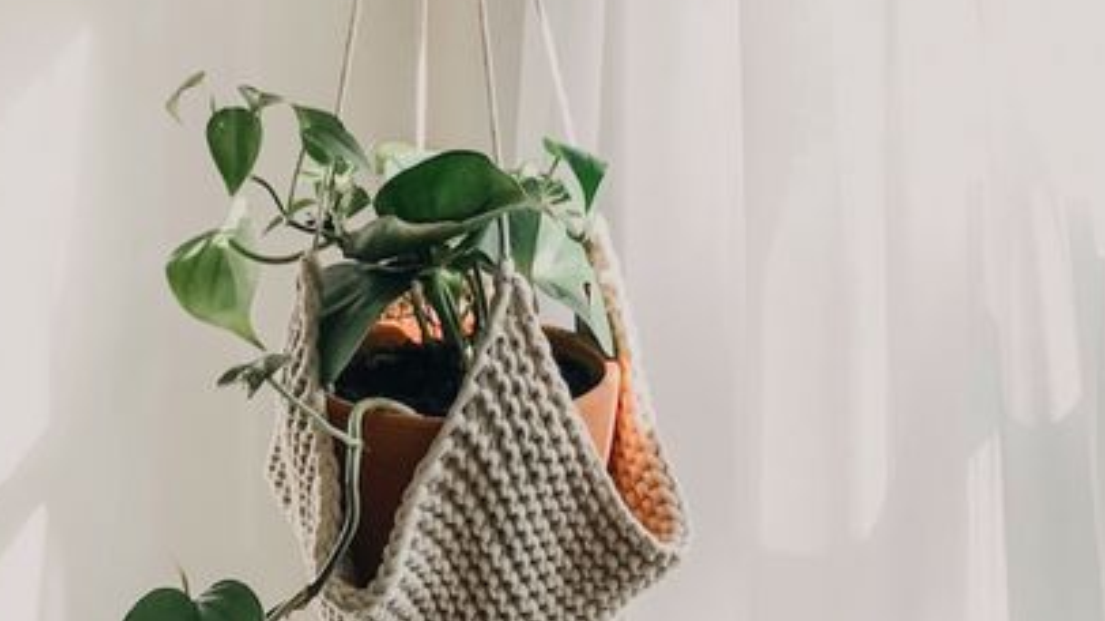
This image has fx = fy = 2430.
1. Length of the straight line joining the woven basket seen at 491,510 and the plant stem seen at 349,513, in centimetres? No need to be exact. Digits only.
5
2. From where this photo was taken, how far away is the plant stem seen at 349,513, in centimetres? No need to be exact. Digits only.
90
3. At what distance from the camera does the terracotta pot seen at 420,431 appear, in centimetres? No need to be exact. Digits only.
92
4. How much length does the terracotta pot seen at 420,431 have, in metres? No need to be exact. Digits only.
0.11
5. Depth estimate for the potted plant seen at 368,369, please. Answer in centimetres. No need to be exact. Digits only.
100
